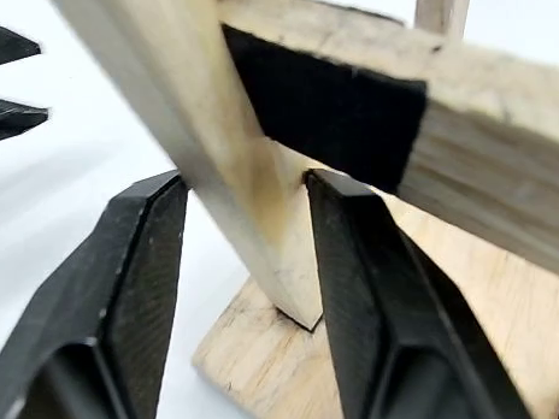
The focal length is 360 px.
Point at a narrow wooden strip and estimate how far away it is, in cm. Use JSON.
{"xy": [527, 152], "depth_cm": 4.7}
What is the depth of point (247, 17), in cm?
6.1
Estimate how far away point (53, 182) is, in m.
0.233
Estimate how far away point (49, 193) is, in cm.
22.7
